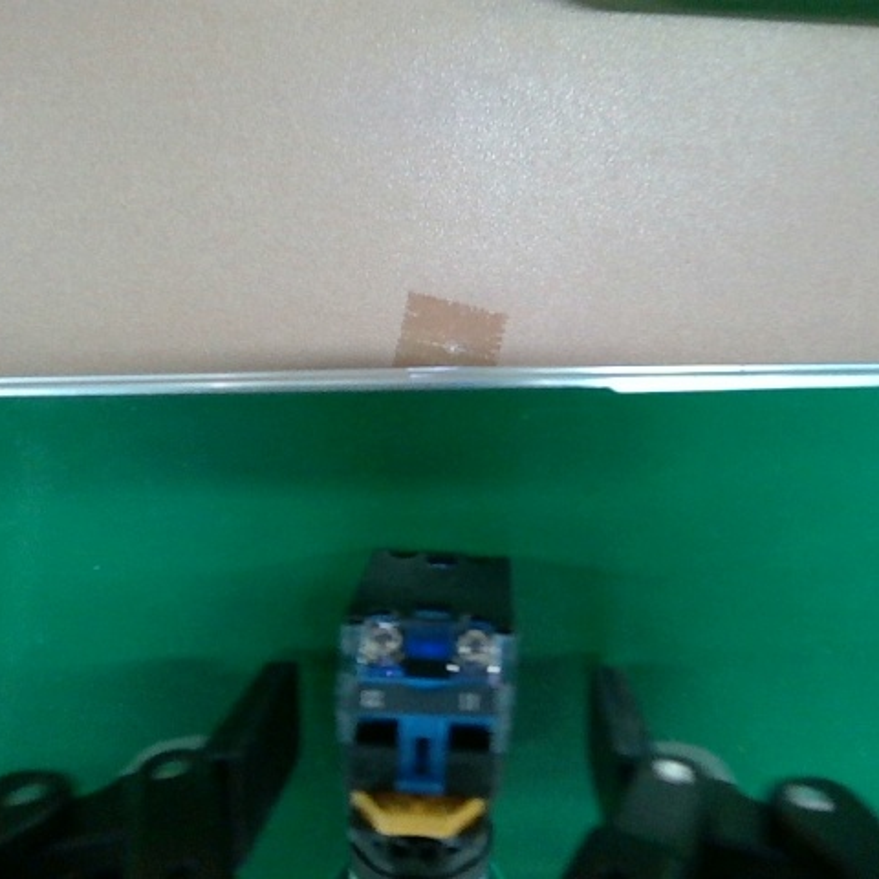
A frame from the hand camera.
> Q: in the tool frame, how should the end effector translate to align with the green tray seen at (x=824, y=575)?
right: 8.1 centimetres and up: 3.3 centimetres
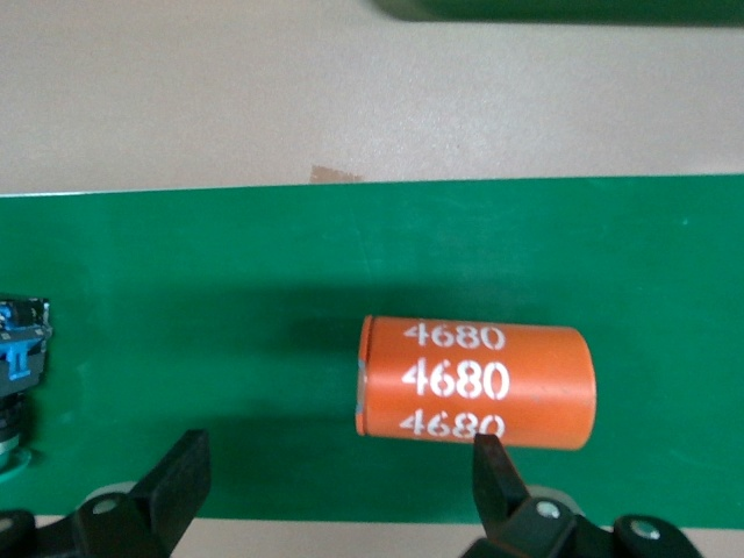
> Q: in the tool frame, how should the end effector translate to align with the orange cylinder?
right: 3.2 centimetres and up: 3.0 centimetres
